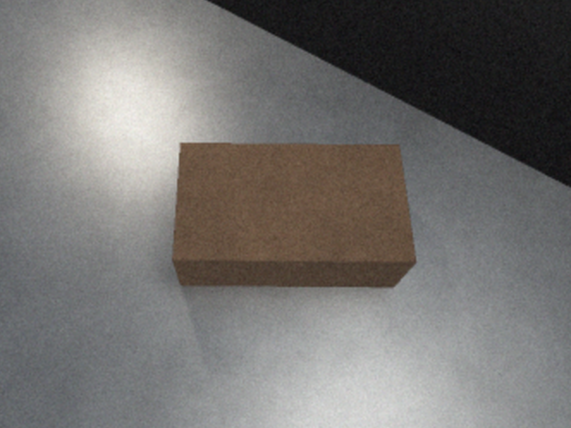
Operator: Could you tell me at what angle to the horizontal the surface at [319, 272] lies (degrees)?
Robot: 90
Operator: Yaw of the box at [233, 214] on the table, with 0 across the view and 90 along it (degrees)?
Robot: 2
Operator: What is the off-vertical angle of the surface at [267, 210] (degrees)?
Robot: 90
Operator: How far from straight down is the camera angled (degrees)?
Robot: 25
